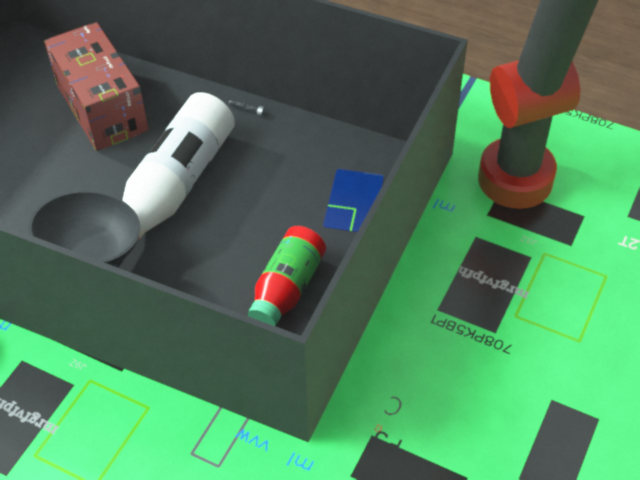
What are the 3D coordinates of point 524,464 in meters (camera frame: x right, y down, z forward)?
(0.187, 0.205, 0.945)

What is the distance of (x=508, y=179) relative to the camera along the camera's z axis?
1114mm

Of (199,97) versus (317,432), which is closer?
(317,432)

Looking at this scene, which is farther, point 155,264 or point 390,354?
point 155,264

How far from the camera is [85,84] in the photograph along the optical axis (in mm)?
1154

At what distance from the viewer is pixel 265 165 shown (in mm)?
1174

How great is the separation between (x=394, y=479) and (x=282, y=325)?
0.196 metres

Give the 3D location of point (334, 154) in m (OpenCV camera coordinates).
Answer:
(0.017, -0.098, 1.183)

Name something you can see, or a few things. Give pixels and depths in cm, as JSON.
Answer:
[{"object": "card", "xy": [351, 199], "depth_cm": 114.0}, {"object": "bowl", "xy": [88, 225], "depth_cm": 105.7}]

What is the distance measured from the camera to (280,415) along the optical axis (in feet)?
3.093

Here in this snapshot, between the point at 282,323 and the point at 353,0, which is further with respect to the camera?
the point at 353,0

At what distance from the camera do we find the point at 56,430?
97.1cm

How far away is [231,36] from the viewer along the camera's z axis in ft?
3.896

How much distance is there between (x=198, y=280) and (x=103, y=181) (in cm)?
18.1

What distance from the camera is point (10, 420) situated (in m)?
0.978

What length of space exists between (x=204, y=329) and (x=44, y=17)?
23.95 inches

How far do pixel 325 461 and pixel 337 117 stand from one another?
437 millimetres

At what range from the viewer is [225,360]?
35.72 inches
